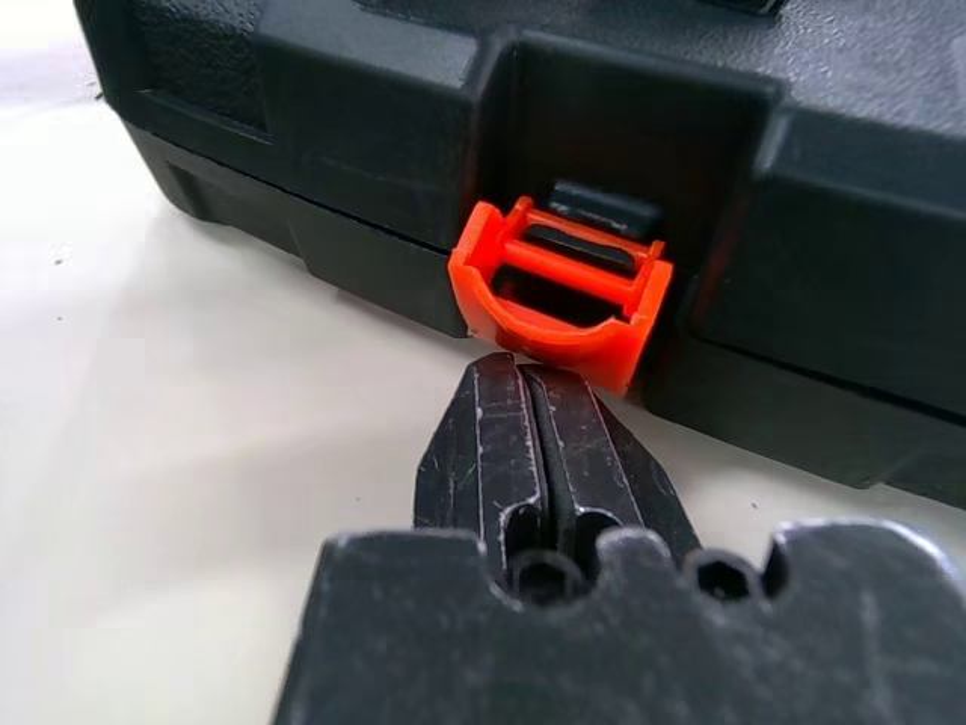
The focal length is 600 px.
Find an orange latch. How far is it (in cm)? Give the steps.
Pixel: (565, 293)
Endpoints: (457, 245), (652, 322)
Size in pixels = √((652 − 457)² + (322 − 245)²) = 210 px
Physical size ≈ 2.7 cm
Depth = focal length × physical size / size in pixels = 600 × 2.7 / 210 = 7.7 cm
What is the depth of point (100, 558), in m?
0.095
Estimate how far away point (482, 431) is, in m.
0.072
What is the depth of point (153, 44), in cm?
10.1
